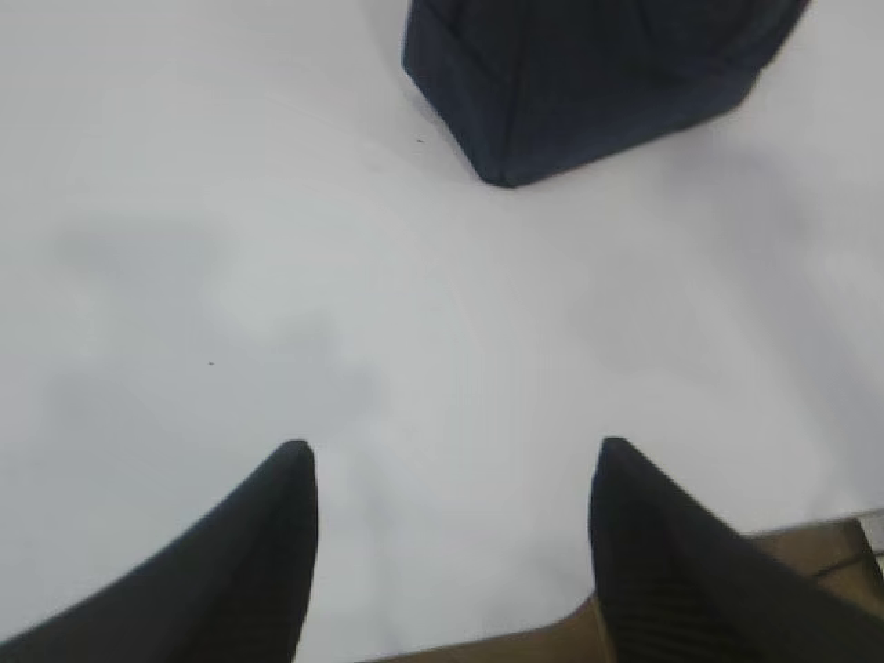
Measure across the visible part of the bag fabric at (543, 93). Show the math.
Physical size: about 20.3 cm
Edge pixels: (423, 93), (747, 93)
Apparent size = 747 - 423 = 324 px
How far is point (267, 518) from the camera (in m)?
0.091
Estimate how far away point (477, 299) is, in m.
0.394
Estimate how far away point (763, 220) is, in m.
0.436
